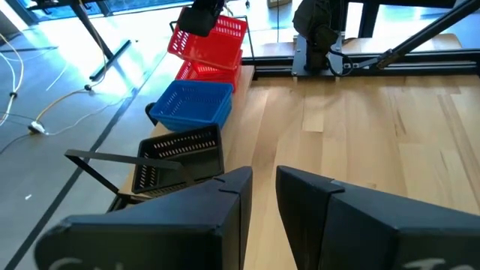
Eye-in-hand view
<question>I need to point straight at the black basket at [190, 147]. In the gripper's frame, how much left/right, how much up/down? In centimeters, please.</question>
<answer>Left 11.5 cm and down 13.7 cm.</answer>
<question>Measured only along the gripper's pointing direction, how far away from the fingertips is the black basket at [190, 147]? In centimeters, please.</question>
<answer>About 36.5 cm.</answer>
